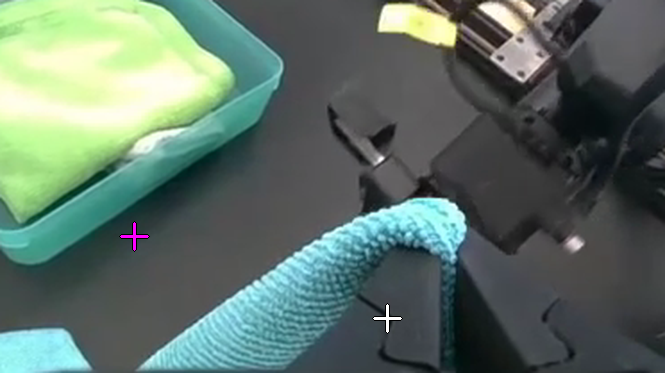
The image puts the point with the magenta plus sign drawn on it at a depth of 18.1 in.
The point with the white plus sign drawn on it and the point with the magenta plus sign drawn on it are 16.5 in apart.
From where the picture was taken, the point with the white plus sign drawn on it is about 2.7 in away.
